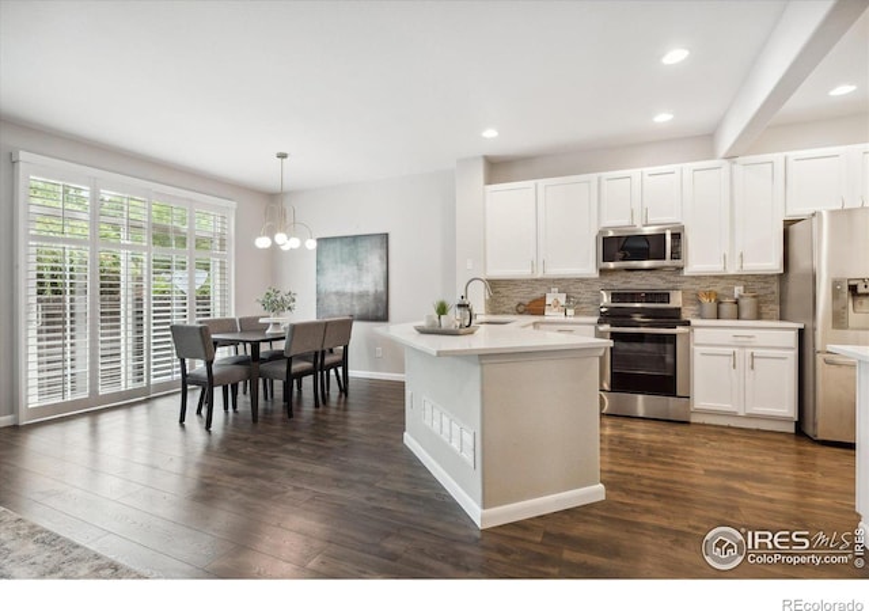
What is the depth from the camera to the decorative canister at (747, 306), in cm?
393.2
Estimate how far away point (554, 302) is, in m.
4.711
